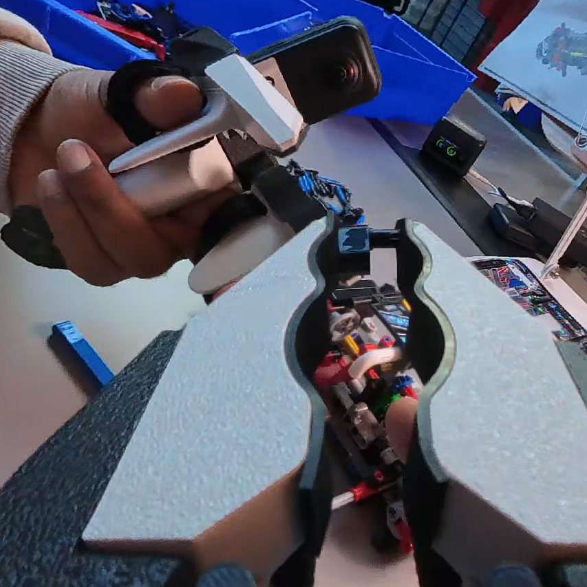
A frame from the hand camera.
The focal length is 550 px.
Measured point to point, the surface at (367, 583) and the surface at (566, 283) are 20.0 in apart.
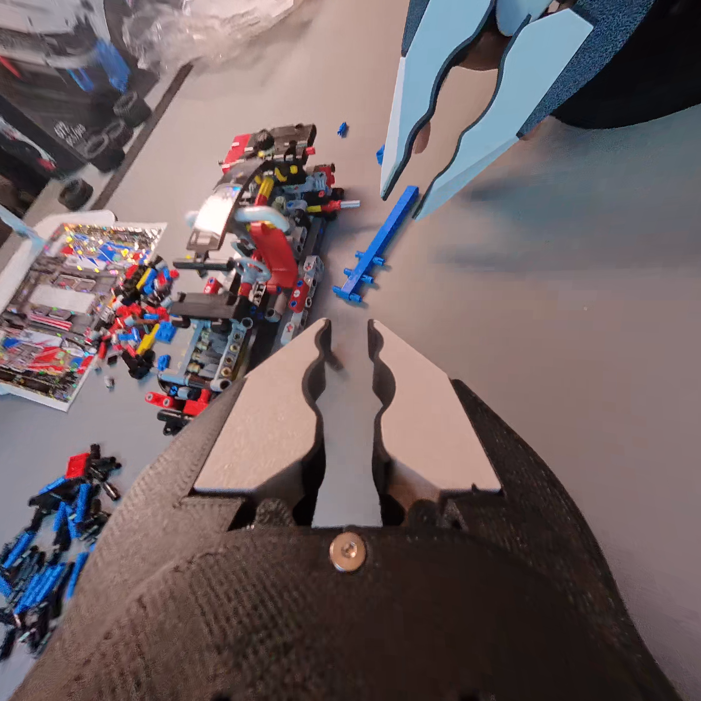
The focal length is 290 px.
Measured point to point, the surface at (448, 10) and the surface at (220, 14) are 14.4 in apart.
